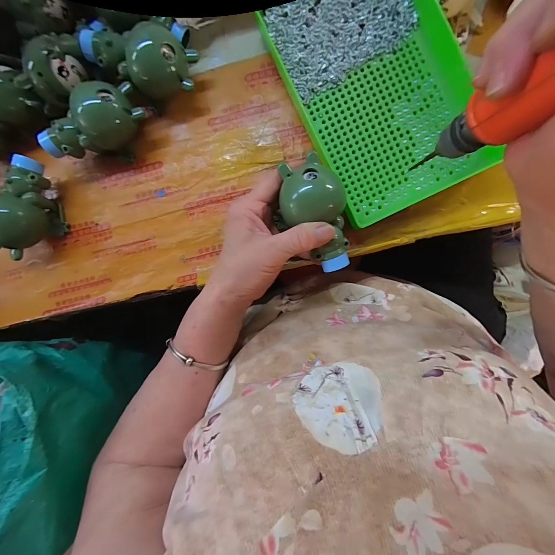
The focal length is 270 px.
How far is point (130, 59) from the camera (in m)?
0.252
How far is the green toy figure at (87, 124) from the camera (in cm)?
28.4
